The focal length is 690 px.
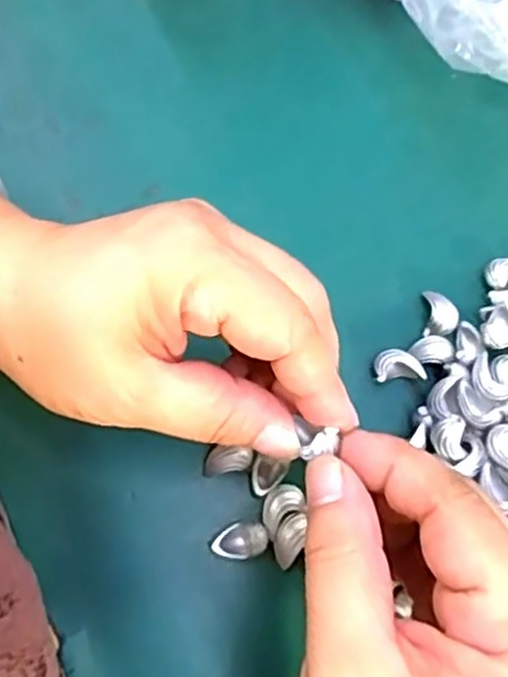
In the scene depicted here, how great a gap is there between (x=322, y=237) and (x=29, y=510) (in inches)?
6.56

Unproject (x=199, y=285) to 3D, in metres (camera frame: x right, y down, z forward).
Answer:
(-0.015, -0.015, 0.182)

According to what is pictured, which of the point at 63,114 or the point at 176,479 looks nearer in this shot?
the point at 176,479

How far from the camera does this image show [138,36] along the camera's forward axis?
1.069 feet

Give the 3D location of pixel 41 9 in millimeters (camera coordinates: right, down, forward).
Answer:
(-109, -169, 323)

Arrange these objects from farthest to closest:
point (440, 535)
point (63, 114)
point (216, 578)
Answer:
1. point (63, 114)
2. point (216, 578)
3. point (440, 535)

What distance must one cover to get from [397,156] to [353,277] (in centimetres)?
6.7

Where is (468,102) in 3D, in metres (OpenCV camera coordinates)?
(0.105, -0.118, 0.332)

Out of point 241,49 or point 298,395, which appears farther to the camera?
point 241,49

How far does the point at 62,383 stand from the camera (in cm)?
19.4

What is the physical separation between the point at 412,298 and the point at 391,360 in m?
0.04

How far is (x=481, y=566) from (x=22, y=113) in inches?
10.19

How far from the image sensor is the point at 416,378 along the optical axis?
29.0 centimetres

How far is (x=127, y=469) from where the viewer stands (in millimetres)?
278

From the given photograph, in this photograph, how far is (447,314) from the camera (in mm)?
297

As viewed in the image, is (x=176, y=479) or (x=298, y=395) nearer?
(x=298, y=395)

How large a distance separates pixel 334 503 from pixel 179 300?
7.2 centimetres

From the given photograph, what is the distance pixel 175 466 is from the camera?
28.0 cm

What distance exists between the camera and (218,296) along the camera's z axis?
18.4 centimetres

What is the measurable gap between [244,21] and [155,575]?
26.0 centimetres

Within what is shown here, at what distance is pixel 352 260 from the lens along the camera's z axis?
1.019 ft

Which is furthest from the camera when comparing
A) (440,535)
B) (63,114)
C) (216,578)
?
(63,114)

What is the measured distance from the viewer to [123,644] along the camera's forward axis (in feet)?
0.86
